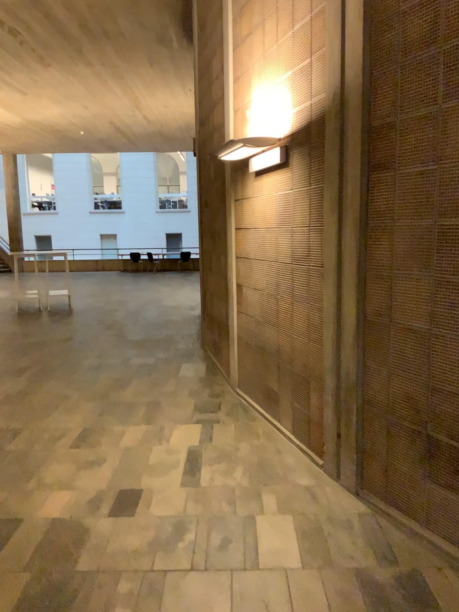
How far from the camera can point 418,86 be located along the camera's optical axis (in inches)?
92.1

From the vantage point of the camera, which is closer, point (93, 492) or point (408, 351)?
point (408, 351)

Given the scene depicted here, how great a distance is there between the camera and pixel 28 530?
105 inches

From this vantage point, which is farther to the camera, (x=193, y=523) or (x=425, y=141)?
(x=193, y=523)

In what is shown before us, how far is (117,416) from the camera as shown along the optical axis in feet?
14.0

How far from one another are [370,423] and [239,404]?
1.92m

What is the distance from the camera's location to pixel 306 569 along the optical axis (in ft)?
7.68

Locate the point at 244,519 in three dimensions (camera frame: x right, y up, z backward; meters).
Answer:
(0.07, -1.16, -2.75)

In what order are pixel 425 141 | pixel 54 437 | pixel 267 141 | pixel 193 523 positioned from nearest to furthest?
1. pixel 425 141
2. pixel 193 523
3. pixel 267 141
4. pixel 54 437

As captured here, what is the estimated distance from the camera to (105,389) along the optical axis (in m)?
4.95

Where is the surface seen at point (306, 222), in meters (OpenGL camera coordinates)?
(0.49, 0.53, -3.28)

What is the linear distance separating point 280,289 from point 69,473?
6.28 feet

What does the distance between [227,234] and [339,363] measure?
89.4 inches

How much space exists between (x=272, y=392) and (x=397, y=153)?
7.15 feet

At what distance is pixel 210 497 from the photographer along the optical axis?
9.75 feet

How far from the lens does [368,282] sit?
275cm

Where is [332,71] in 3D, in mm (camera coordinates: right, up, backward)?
(580, 1323, -2895)

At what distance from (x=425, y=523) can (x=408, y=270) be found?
125 centimetres

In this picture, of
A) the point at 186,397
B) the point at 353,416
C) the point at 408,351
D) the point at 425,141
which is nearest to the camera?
the point at 425,141

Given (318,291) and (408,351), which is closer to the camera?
(408,351)

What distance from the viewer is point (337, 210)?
9.45 feet

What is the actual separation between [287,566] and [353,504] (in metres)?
0.67

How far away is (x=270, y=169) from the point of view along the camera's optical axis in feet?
12.4
